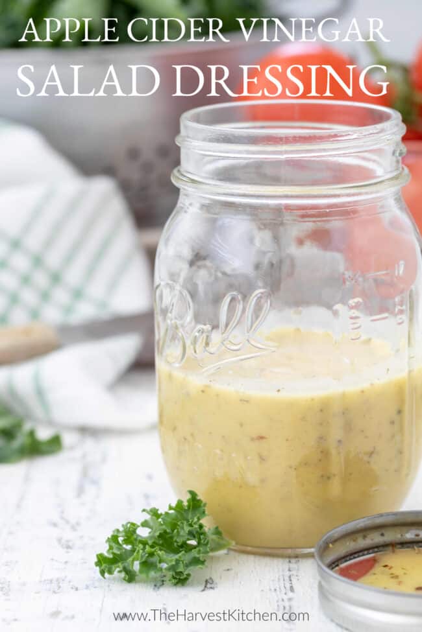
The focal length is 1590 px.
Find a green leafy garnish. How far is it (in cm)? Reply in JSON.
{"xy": [163, 544], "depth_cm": 51.0}
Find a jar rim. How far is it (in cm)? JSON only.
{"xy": [290, 147], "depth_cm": 50.2}
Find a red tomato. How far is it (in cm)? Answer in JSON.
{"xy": [305, 77], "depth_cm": 65.6}
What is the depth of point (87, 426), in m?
0.667
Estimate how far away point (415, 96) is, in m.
0.680
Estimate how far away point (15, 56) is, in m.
0.727
